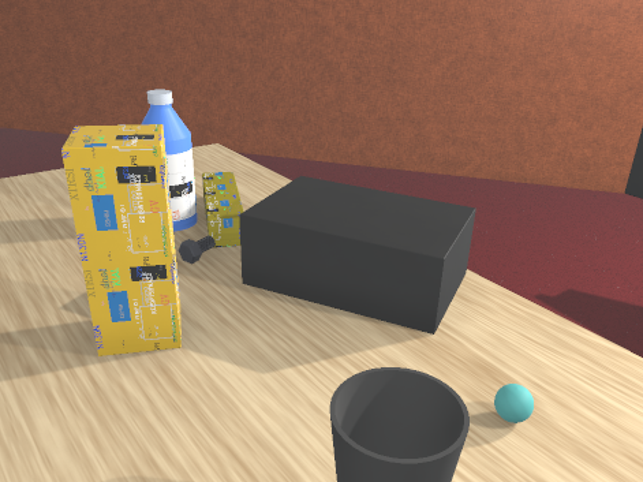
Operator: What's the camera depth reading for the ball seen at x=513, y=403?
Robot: roughly 461 mm
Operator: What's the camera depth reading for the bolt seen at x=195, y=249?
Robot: roughly 710 mm
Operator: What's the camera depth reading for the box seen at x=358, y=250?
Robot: roughly 590 mm
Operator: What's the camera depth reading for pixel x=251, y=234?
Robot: roughly 640 mm
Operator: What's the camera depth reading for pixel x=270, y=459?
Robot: roughly 437 mm
